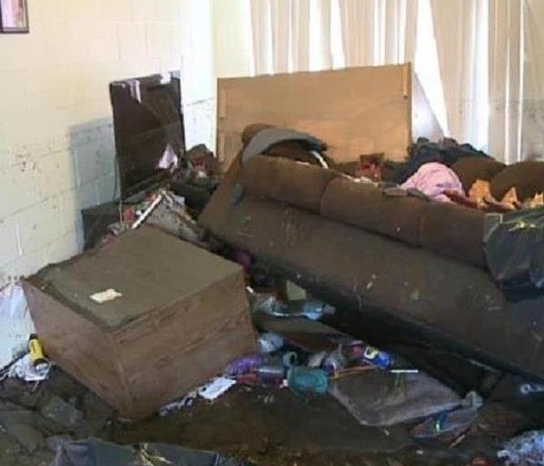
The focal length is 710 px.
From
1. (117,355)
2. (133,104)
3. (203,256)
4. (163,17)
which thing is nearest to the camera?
(117,355)

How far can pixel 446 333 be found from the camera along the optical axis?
8.21 ft

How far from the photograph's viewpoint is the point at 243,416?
2.59 meters

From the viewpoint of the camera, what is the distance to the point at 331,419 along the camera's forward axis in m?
2.55

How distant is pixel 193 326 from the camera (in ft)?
8.75

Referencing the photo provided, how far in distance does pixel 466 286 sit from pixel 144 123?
1.95 metres

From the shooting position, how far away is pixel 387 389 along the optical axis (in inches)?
104

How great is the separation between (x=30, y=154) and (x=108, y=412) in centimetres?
124

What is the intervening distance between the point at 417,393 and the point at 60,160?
1.99 m

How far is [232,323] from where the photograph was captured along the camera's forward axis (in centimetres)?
280

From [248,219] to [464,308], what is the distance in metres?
1.33

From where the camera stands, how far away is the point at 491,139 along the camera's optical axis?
4786 millimetres

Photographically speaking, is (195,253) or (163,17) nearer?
(195,253)

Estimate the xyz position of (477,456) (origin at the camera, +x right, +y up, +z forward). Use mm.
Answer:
(669, -727, 2291)

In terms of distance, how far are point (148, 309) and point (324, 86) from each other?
88.3 inches

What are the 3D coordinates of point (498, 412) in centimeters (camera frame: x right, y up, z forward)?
(81, -64, 251)

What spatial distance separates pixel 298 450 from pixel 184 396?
1.81ft

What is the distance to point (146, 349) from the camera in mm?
2528

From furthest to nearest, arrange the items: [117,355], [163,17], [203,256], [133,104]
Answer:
[163,17] > [133,104] > [203,256] > [117,355]

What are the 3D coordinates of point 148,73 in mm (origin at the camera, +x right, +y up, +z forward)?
(-750, 968, 4287)

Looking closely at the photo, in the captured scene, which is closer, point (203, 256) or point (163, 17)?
point (203, 256)

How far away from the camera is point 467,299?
94.7 inches
